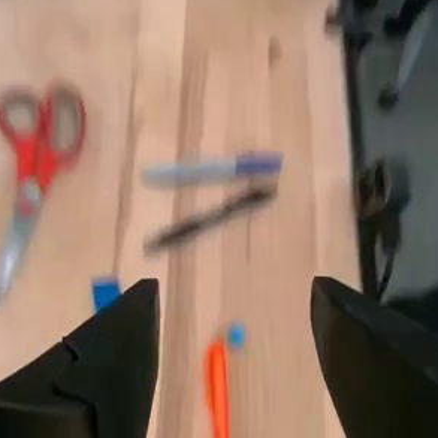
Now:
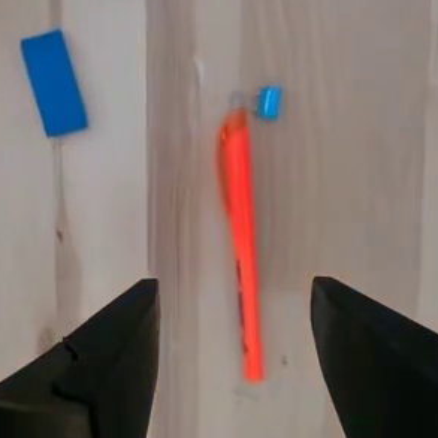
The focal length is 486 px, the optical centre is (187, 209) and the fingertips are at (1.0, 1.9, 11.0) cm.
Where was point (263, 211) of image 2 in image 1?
[232, 405]
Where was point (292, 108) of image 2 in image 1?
[250, 341]
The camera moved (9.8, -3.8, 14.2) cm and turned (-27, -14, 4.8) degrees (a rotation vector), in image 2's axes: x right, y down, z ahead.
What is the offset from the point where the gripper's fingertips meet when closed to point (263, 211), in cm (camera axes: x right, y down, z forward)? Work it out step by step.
Same point in image 1: (232, 405)
Lens distortion: small
Without the rotation = (232, 405) rotated by (27, 14, -4.8) degrees = (358, 160)
Shift in x = 358 − 263 = 95 px
Pixels from centre = 358 − 187 = 171 px
Depth = (focal length × move right − pixels from centre × move ahead) / shift = (486 × 9.8 − 171 × 14.2) / 95 = (4762.8 − 2428.2) / 95 = 2334.6 / 95 = 24.6 cm
Right of the camera = (x − centre x) × depth / focal length = (263 − 187) × 24.6 / 486 = 3.8 cm
Down from the camera = (y − centre y) × depth / focal length = (211 − 209) × 24.6 / 486 = 0.1 cm
Offset = (right, down, depth) − fingertips = (3.8, 0.1, 24.6) − (1.0, 1.9, 11.0) = (2.8, -1.8, 13.6) cm
Would the fingertips close on that exact spot? no
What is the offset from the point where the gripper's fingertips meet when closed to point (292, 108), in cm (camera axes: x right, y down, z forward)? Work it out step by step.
Same point in image 1: (250, 341)
Lens distortion: small
Without the rotation = (250, 341) rotated by (27, 14, -4.8) degrees = (379, 96)
Shift in x = 379 − 292 = 87 px
Pixels from centre = 379 − 187 = 192 px
Depth = (focal length × move right − pixels from centre × move ahead) / shift = (486 × 9.8 − 192 × 14.2) / 87 = (4762.8 − 2726.4) / 87 = 2036.4 / 87 = 23.4 cm
Right of the camera = (x − centre x) × depth / focal length = (292 − 187) × 23.4 / 486 = 5.1 cm
Down from the camera = (y − centre y) × depth / focal length = (108 − 209) × 23.4 / 486 = -4.9 cm
Offset = (right, down, depth) − fingertips = (5.1, -4.9, 23.4) − (1.0, 1.9, 11.0) = (4.1, -6.8, 12.4) cm
Would the fingertips close on that exact spot? no
